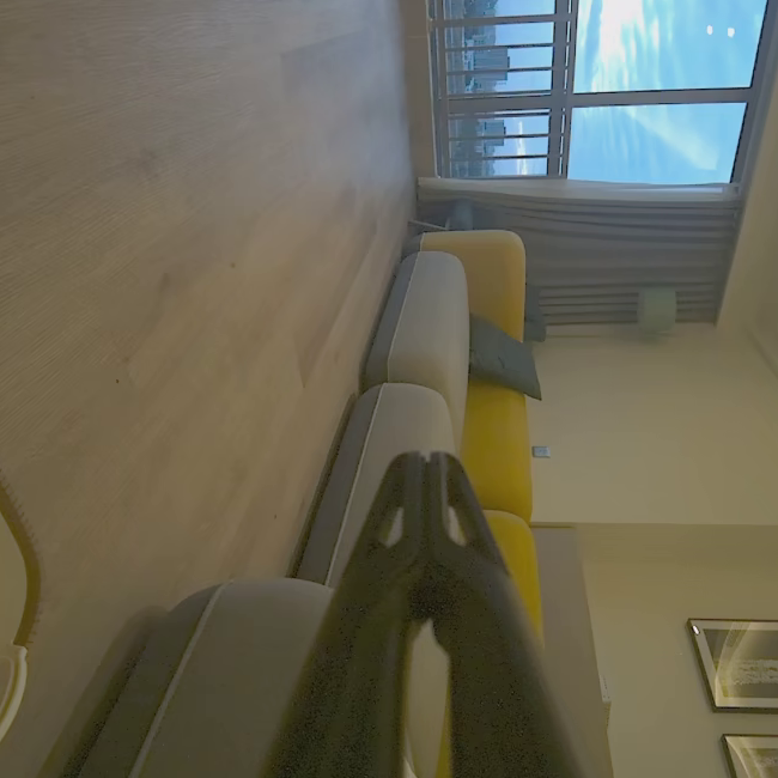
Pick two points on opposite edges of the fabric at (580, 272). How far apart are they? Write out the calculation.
Real span ≈ 93.4 cm
Edge pixels: (580, 181), (580, 322)
Span in pixels = 322 − 181 = 141 px
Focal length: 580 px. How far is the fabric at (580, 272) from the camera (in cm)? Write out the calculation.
Distance from the camera = focal length × real span ÷ span in pixels = 580 × 93.4 ÷ 141 = 384.2 cm
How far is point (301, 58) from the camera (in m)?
1.528
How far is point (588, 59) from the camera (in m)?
3.877
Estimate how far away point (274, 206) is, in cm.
135.2
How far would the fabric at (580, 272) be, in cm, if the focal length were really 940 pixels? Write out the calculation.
Distance from the camera = focal length × real span ÷ span in pixels = 940 × 93.4 ÷ 141 = 622.7 cm
